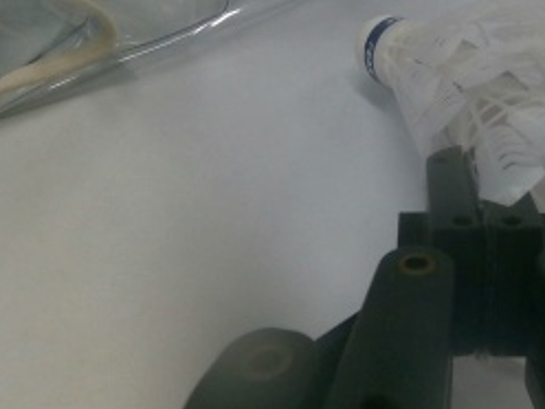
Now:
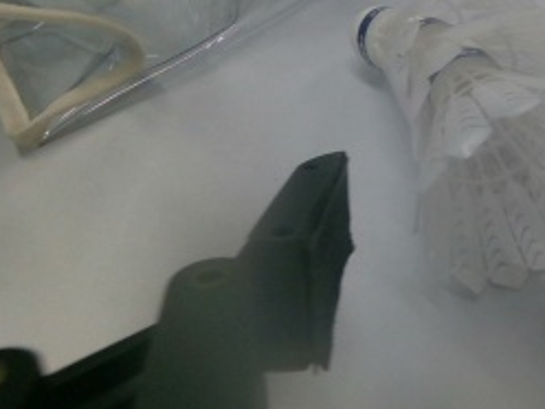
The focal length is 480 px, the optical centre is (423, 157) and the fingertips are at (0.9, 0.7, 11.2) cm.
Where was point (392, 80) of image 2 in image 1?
[402, 102]
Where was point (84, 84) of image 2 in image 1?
[43, 60]
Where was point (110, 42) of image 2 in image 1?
[83, 15]
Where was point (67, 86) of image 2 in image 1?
[24, 60]
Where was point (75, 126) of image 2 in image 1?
[25, 107]
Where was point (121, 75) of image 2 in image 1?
[88, 55]
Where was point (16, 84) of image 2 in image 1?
out of view
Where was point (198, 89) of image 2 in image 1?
[173, 81]
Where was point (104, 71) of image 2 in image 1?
[69, 48]
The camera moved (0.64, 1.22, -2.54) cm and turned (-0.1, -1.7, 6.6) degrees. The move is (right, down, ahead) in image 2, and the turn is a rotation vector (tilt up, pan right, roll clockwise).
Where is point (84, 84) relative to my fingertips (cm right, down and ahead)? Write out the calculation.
Match in image 1: (43, 60)
Lens distortion: small
With the camera's turn undone = (43, 60) rotated by (0.1, 1.7, -6.6) degrees = (57, 104)
Disparity in x = 57 - 84 = -27 px
Pixels from centre = 57 - 423 = -366 px
Depth = (focal length × move right - pixels from centre × move ahead) / disparity = (480 × 0.64 - (-366) × (-2.54)) / (-27) = (307.2 - 929.64) / (-27) = -622.44 / (-27) = 23.1 cm
Right of the camera ≈ -16.5 cm
Down from the camera ≈ -3.5 cm
Offset = (right, down, depth) - fingertips = (-16.5, -3.5, 23.1) - (0.9, 0.7, 11.2) = (-17.4, -4.2, 11.9) cm
Would the fingertips close on that exact spot? no
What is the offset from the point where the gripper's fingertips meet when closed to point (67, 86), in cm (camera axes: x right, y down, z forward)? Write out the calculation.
Match in image 1: (24, 60)
Lens distortion: small
With the camera's turn undone = (24, 60) rotated by (0.1, 1.7, -6.6) degrees = (39, 106)
Disparity in x = 39 - 67 = -28 px
Pixels from centre = 39 - 423 = -384 px
Depth = (focal length × move right - pixels from centre × move ahead) / disparity = (480 × 0.64 - (-384) × (-2.54)) / (-28) = (307.2 - 975.36) / (-28) = -668.16 / (-28) = 23.9 cm
Right of the camera ≈ -18.0 cm
Down from the camera ≈ -3.6 cm
Offset = (right, down, depth) - fingertips = (-18.0, -3.6, 23.9) - (0.9, 0.7, 11.2) = (-18.9, -4.3, 12.7) cm
Would the fingertips close on that exact spot? no
